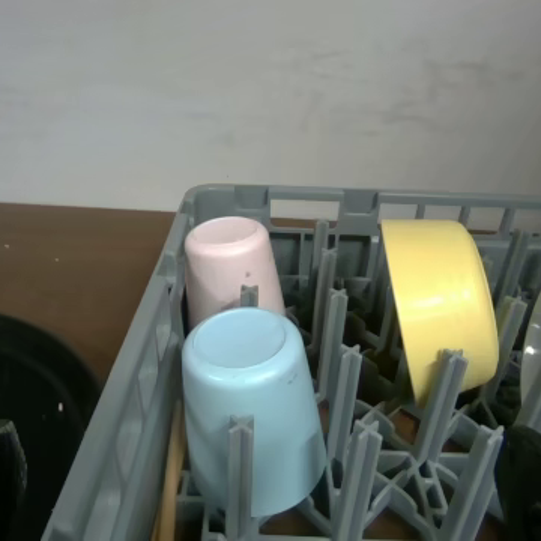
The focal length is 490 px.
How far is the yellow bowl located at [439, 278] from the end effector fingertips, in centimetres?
18.9 centimetres
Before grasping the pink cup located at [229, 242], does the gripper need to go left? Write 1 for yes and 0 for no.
1
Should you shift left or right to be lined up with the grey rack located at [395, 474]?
Right
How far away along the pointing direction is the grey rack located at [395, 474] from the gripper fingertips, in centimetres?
13.2 centimetres
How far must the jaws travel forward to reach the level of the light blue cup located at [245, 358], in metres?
0.110 metres
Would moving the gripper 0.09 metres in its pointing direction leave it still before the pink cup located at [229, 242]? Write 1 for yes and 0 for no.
1
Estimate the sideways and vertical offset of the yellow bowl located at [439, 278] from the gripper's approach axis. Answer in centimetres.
9.6 centimetres right / 3.9 centimetres down
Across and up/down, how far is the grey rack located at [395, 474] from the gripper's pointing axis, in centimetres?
8.1 centimetres right / 15.0 centimetres down
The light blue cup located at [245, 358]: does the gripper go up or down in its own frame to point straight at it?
Down
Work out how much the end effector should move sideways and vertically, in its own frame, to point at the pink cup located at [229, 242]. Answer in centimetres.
1.6 centimetres left / 4.2 centimetres down
